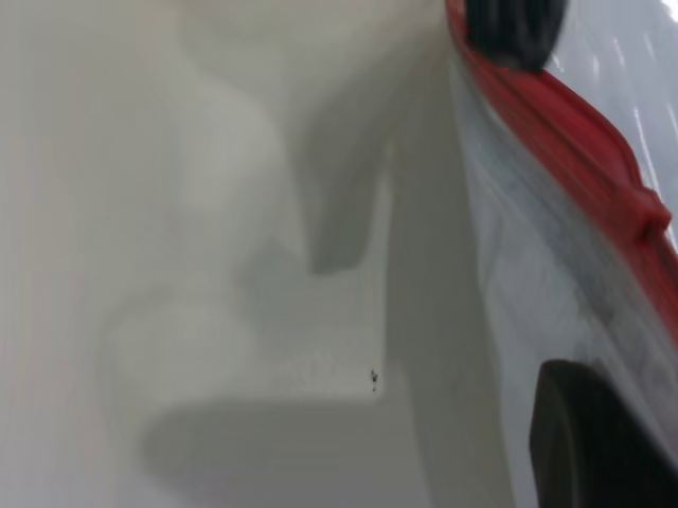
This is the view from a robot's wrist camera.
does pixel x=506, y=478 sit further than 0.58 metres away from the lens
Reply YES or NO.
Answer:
NO.
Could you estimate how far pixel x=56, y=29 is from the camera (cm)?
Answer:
26.1 centimetres.
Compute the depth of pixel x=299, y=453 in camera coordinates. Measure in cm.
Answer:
22.8 centimetres.
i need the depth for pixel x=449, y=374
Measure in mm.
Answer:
245 millimetres.
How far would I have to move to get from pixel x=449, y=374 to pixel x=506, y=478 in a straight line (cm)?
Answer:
4.2 centimetres.
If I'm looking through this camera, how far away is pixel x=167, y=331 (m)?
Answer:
0.238 metres.
